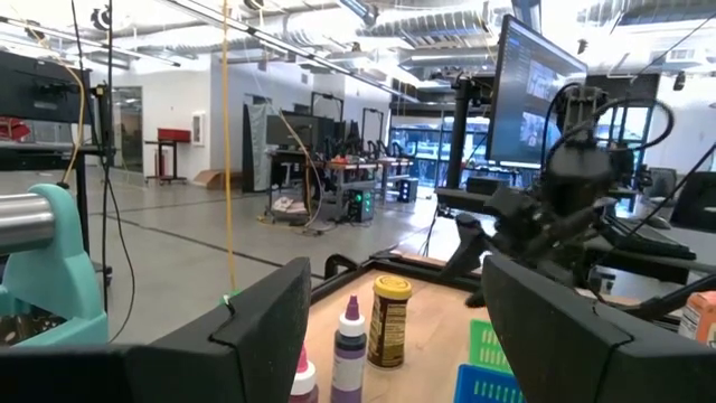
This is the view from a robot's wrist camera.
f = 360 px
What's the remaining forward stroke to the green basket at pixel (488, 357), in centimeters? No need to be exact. 24 centimeters
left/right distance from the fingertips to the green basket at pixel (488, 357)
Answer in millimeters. right 139 millimeters
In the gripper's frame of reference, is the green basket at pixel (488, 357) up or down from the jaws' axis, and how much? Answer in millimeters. down 259 millimeters
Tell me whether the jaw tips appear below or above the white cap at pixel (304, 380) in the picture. above
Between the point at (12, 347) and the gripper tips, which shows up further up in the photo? the gripper tips
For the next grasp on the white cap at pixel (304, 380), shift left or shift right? left
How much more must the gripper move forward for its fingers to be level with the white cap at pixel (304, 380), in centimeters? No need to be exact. 12 centimeters
